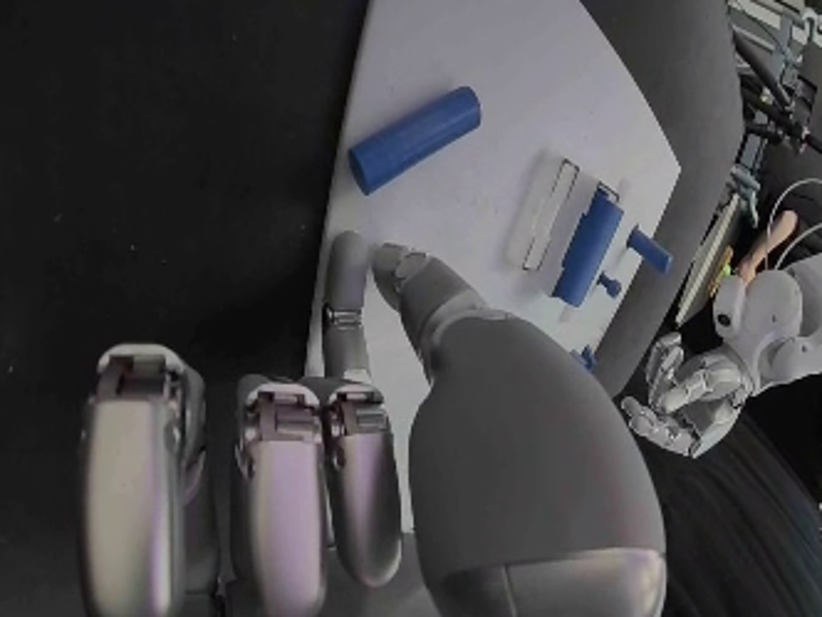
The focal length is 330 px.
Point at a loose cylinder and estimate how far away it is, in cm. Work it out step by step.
Pixel: (417, 137)
Edges: (402, 117), (427, 157)
Apparent size = sqrt((427 - 402)**2 + (157 - 117)**2) = 47 px
Physical size ~ 1.5 cm
Depth = focal length * physical size / apparent size = 330 * 1.5 / 47 = 10.5 cm
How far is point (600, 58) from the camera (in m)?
0.14
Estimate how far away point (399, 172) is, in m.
0.11
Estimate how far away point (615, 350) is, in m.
0.47
